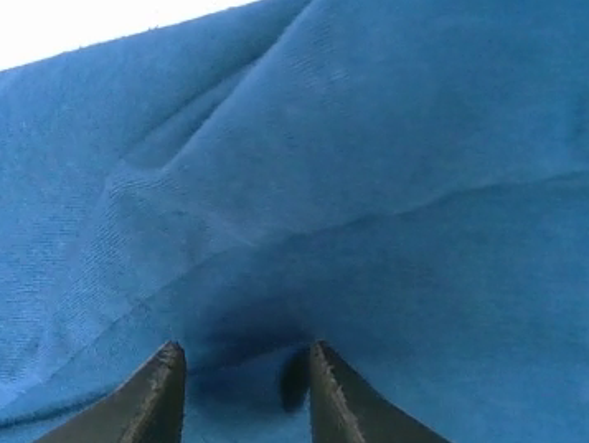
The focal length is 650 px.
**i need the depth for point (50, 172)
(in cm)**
In camera coordinates, point (50, 172) has a depth of 14.2 cm.

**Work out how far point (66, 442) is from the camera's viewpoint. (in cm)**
Looking through the camera, point (66, 442) is about 8.4 cm away.

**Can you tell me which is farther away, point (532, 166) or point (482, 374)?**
In this photo, of point (532, 166) and point (482, 374), the more distant one is point (482, 374).

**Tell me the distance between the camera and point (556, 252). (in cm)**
The z-distance from the camera to point (556, 252) is 13.5 cm.

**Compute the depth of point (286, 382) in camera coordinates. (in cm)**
The depth at point (286, 382) is 15.6 cm.

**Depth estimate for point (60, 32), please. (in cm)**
The estimated depth of point (60, 32) from the camera is 14.1 cm.

